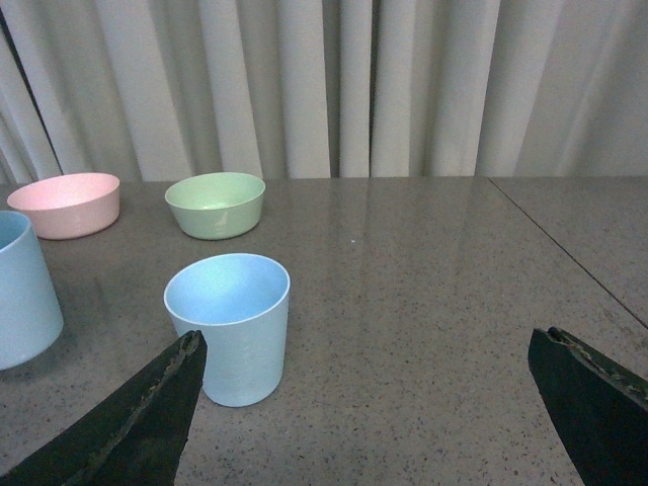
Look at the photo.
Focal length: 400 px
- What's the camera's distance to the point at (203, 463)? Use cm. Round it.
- Depth: 24 cm.
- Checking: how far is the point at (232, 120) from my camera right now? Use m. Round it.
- 0.61 m.
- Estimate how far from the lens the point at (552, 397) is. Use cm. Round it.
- 9 cm.
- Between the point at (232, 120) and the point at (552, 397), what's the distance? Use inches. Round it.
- Approximately 23 in.
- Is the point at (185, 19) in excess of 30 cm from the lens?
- Yes.
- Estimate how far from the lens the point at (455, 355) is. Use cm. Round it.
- That's 31 cm.
